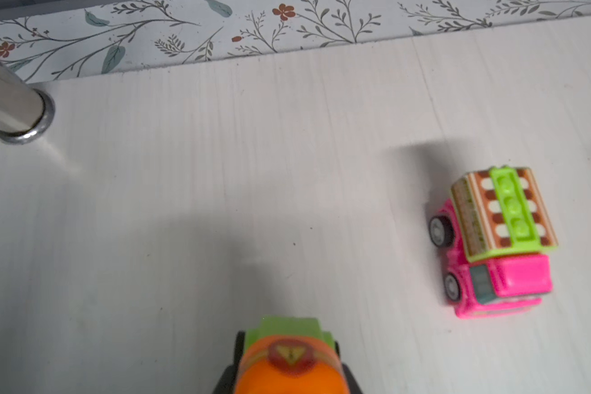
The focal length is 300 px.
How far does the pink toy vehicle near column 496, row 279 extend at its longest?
5.1 cm.
